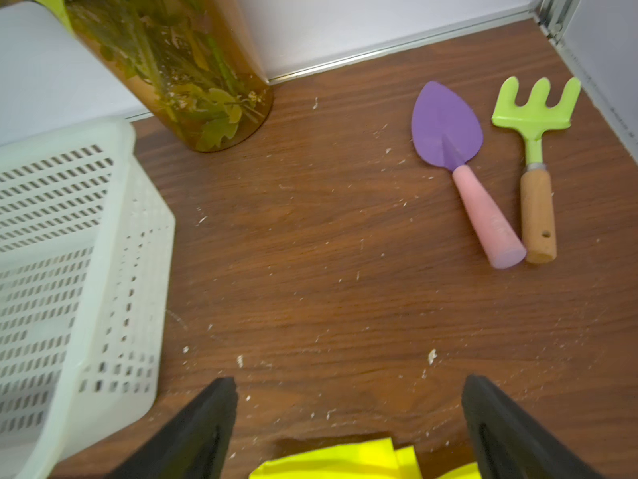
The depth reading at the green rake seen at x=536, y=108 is 26 centimetres.
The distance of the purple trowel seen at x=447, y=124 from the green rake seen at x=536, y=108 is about 8 centimetres.
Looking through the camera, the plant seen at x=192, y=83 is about 29 centimetres away.
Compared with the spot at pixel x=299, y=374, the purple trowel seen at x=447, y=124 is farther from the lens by 6 centimetres.
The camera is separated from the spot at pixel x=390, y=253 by 25 centimetres.
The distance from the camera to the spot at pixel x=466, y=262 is 23 centimetres.
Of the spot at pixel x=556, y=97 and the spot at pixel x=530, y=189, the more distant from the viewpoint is the spot at pixel x=556, y=97.
